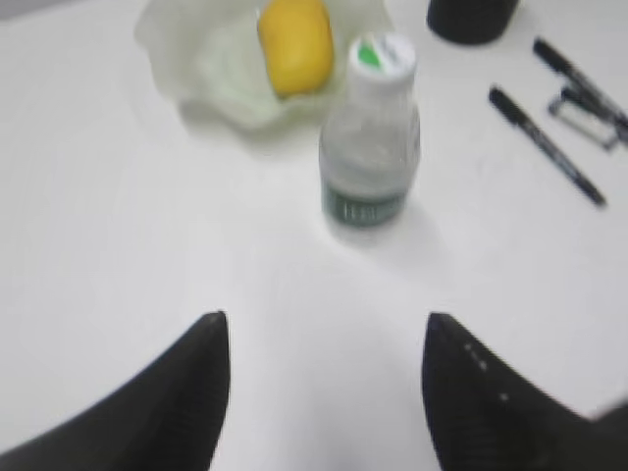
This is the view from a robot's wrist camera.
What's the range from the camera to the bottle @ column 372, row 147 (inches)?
9.8 in, roughly.
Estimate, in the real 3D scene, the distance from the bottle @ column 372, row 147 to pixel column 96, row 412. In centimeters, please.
Straight line: 19.6 cm.
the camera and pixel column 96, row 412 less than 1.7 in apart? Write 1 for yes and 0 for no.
0
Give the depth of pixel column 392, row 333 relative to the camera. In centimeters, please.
The depth is 32.0 cm.
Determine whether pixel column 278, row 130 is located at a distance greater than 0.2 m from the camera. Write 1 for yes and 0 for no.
1
